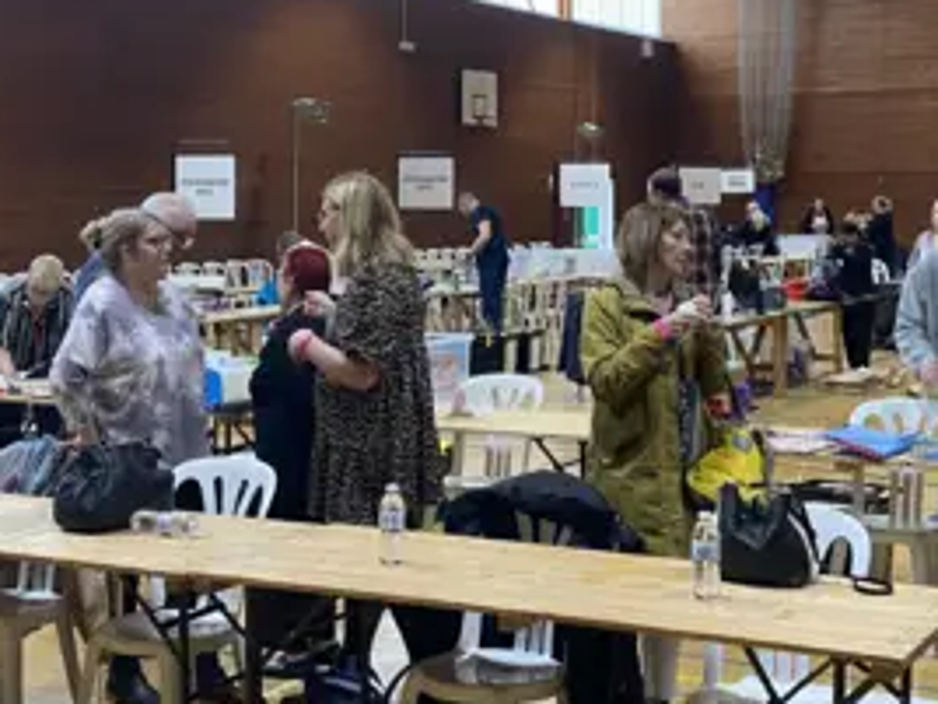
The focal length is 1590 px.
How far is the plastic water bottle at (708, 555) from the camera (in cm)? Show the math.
Opposite edges: (705, 512), (706, 597)
True size ≈ 17.1 cm
Size in the image = √((706 - 705)² + (597 - 512)²) = 85 px
Distance = focal length · true size / size in the image = 1590 · 17.1 / 85 = 319.9 cm
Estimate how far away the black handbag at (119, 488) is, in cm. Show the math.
Opposite edges: (51, 488), (174, 488)
True size ≈ 29.9 cm
Size in the image = 174 - 51 = 123 px
Distance = focal length · true size / size in the image = 1590 · 29.9 / 123 = 386.5 cm
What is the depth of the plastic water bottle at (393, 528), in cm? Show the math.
Opposite edges: (393, 482), (390, 564)
True size ≈ 18.3 cm
Size in the image = √((393 - 390)² + (564 - 482)²) = 82 px
Distance = focal length · true size / size in the image = 1590 · 18.3 / 82 = 354.8 cm
